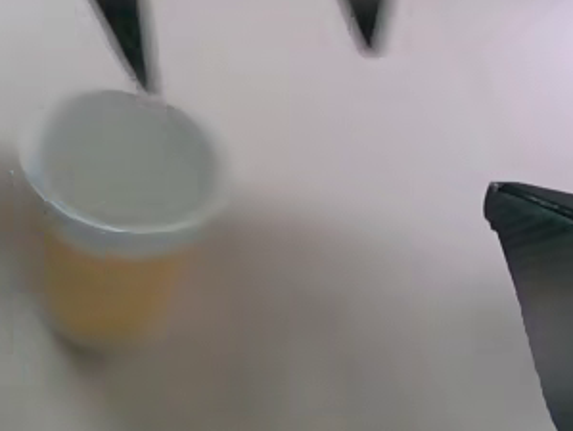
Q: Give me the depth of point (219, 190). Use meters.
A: 0.264
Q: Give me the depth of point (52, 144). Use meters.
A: 0.268
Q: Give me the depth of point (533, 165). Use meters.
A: 0.474
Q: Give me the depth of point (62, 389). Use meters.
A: 0.290
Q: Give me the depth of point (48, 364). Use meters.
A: 0.294
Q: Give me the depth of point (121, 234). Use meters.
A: 0.248
